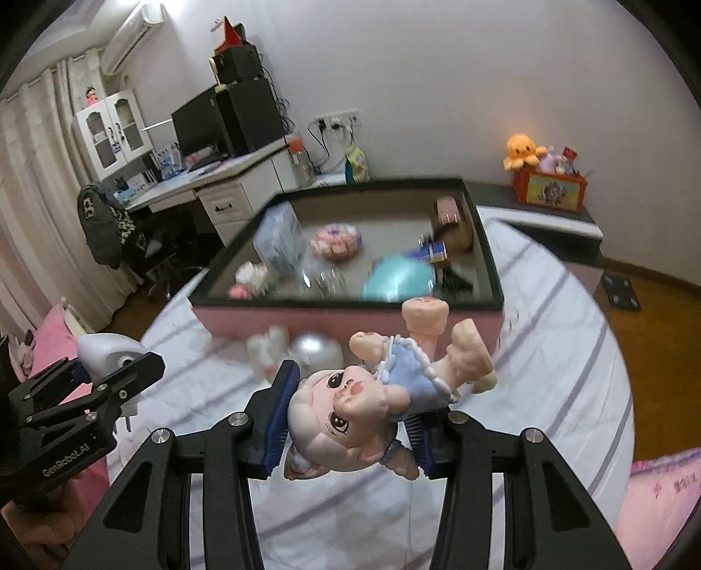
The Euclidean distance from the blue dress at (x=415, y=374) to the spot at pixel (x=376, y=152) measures 138 cm.
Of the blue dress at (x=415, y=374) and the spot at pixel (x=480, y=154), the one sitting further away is the spot at pixel (x=480, y=154).
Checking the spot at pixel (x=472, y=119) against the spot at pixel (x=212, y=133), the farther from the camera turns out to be the spot at pixel (x=212, y=133).
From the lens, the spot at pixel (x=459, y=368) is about 7 cm away.
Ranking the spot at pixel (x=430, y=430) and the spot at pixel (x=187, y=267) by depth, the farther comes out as the spot at pixel (x=187, y=267).
